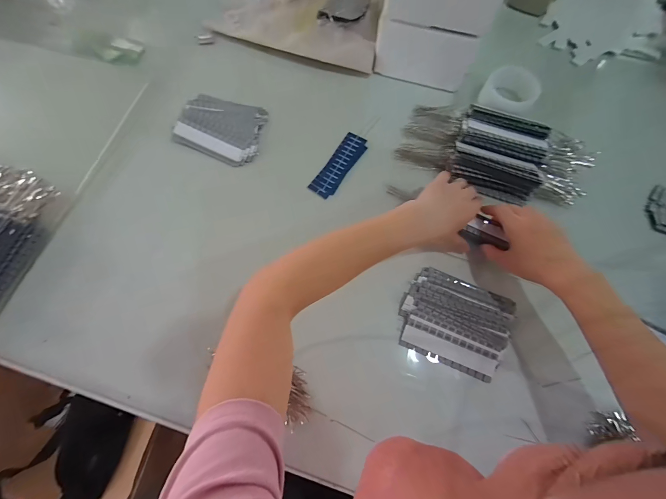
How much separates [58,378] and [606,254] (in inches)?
38.50

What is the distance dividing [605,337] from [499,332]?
10.8cm

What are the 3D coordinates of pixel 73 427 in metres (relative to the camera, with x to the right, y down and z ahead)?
(-0.514, 0.352, 0.581)

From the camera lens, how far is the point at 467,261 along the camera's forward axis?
17.44 inches

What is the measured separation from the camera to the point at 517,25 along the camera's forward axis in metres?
0.681

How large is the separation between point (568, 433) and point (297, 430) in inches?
13.49

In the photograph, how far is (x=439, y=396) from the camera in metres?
0.423

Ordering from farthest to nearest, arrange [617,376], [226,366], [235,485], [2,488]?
[2,488] > [617,376] > [226,366] > [235,485]

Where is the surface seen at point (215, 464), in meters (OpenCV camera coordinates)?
(-0.071, 0.131, 0.178)

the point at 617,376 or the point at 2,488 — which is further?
the point at 2,488

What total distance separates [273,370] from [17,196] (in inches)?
18.64

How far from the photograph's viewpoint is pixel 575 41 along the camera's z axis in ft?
1.952

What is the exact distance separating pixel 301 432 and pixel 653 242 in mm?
649

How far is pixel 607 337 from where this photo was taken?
326 mm

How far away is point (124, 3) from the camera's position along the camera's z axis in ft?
2.179

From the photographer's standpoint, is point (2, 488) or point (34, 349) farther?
point (2, 488)

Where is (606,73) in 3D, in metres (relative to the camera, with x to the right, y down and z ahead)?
(0.666, -0.429, 0.715)

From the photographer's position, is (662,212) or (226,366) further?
(662,212)

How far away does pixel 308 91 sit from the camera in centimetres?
57.2

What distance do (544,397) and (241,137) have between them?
23.60 inches

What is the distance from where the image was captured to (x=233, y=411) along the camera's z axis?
0.665 feet

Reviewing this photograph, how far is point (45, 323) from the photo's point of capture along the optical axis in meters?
0.406

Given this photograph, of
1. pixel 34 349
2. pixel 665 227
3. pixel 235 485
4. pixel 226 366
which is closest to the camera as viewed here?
pixel 235 485
